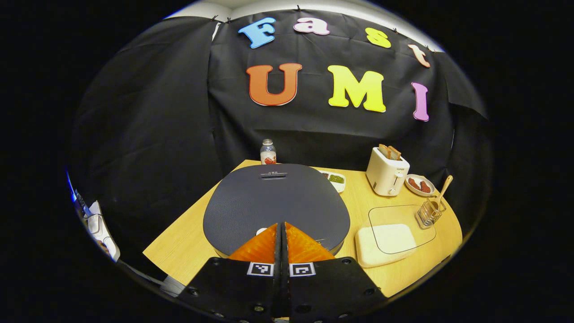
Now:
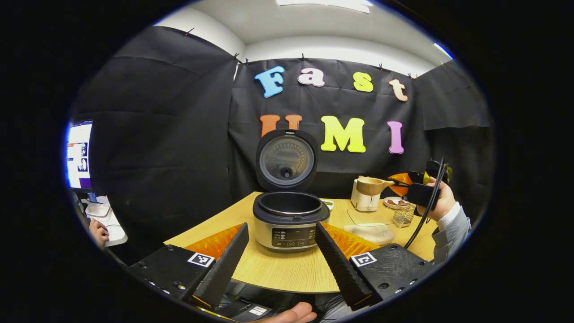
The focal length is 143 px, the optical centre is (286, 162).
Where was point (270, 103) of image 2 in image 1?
[259, 54]
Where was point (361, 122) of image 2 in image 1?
[380, 77]
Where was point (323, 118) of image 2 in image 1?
[330, 68]
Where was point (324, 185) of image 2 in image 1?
[334, 150]
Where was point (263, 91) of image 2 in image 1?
[249, 42]
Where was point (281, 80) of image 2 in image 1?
[272, 30]
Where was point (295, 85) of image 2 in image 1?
[290, 33]
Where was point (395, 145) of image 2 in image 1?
[420, 110]
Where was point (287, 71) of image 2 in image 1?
[279, 21]
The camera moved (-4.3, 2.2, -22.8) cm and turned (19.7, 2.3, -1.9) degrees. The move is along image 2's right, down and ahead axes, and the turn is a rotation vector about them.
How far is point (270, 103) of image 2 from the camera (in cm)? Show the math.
Same point in image 1: (259, 54)
Lens distortion: too large to triangulate
Depth ≈ 104.5 cm
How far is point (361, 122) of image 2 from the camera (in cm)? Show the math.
Same point in image 1: (380, 77)
Lens distortion: too large to triangulate
Depth ≈ 97.0 cm
